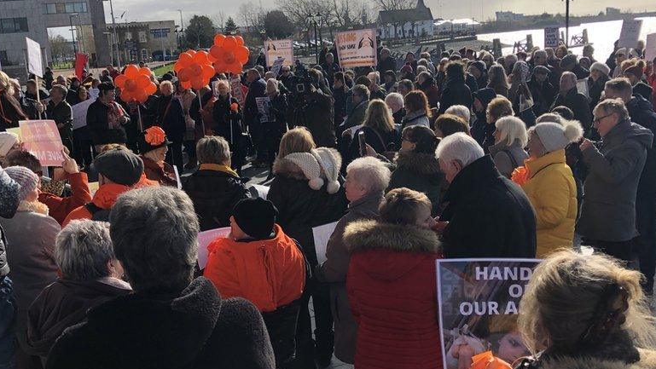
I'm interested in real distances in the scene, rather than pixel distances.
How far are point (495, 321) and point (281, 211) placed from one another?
85.6 inches

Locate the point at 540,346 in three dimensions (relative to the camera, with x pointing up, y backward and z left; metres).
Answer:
(-0.53, -2.06, -0.69)

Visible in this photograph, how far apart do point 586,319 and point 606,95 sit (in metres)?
5.56

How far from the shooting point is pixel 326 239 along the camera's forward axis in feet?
14.5

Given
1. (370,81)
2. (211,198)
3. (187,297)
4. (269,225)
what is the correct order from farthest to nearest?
(370,81), (211,198), (269,225), (187,297)

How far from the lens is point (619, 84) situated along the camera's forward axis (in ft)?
21.6

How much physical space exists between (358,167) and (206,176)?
1.31m

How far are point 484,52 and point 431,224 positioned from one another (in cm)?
1205

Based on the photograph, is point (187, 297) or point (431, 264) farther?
point (431, 264)

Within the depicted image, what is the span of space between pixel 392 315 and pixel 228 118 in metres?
8.47

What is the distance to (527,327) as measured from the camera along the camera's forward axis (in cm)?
210

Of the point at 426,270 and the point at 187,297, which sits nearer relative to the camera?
the point at 187,297

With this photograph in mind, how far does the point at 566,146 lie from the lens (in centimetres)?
504

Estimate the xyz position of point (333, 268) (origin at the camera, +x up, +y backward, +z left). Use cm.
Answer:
(-52, -386, -4)

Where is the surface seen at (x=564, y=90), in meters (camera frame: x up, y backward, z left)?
(1.26, -8.50, -3.16)

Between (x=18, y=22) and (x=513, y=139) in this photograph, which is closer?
(x=513, y=139)

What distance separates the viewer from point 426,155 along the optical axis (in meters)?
4.98

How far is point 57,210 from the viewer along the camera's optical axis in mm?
4718

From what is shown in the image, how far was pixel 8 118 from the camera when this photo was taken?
8.28 metres

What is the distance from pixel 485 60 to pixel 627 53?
154 inches

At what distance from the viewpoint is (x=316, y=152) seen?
4968 mm

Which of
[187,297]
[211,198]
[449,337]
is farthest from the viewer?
[211,198]

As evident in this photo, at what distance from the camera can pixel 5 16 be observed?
6836 centimetres
